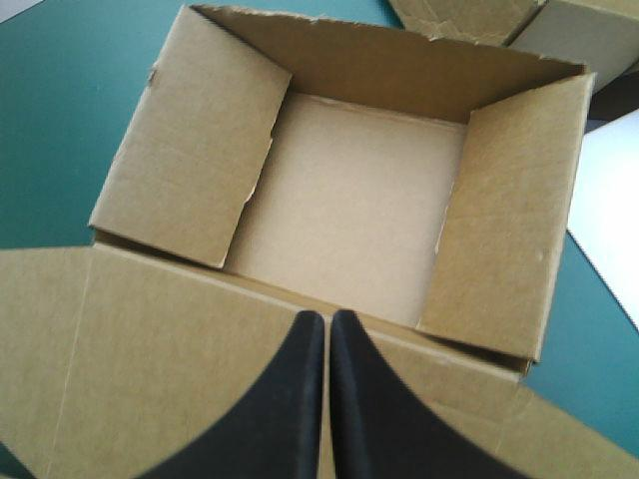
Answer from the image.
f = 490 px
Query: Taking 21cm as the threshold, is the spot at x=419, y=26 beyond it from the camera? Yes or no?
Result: Yes
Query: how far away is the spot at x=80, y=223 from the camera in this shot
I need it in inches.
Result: 17.6in
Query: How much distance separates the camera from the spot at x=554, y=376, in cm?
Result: 34.1cm
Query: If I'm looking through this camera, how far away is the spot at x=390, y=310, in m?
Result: 0.347m
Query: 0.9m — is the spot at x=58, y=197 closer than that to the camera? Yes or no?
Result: Yes
